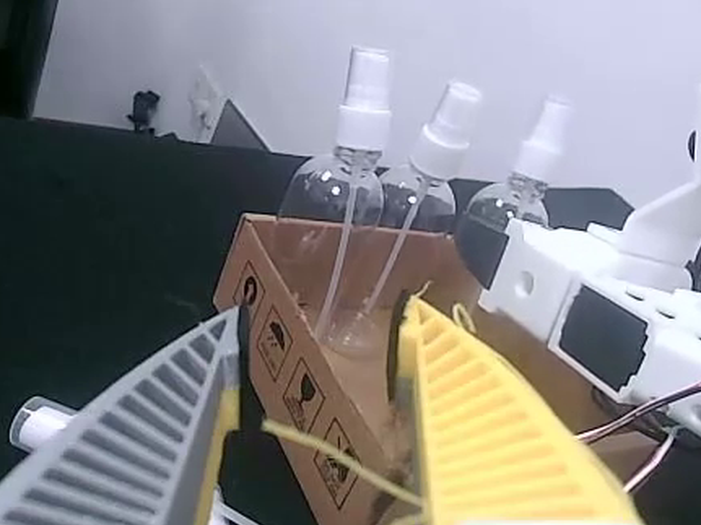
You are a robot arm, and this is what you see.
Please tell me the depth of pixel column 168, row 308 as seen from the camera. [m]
0.35
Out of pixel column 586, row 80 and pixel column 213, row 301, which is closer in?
pixel column 213, row 301
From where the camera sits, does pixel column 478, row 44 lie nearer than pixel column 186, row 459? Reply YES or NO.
NO
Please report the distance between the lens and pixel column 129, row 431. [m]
0.10
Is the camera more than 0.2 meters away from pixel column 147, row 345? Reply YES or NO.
YES
